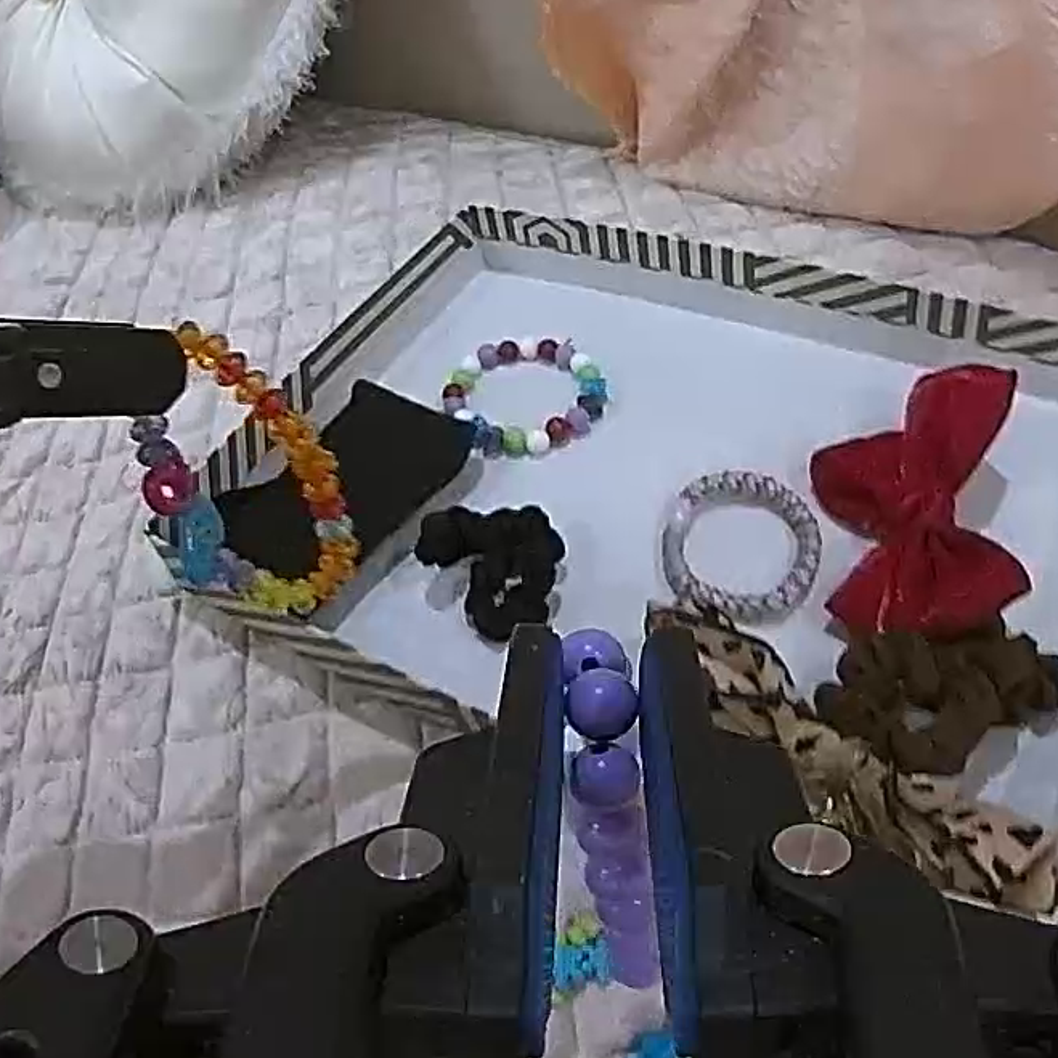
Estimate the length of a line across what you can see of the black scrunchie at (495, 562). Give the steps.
Physical size: about 3.6 cm
Edges: (465, 585), (550, 519)
Size in the image = sqrt((550 - 465)^2 + (585 - 519)^2) = 108 px
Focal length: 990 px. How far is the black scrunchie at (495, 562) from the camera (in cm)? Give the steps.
Distance from the camera = focal length * physical size / size in the image = 990 * 3.6 / 108 = 33.0 cm
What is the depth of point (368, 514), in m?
0.346
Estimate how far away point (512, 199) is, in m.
0.545
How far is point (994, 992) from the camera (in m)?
0.060
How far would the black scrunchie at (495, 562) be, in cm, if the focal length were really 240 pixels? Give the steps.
Distance from the camera = focal length * physical size / size in the image = 240 * 3.6 / 108 = 8.0 cm
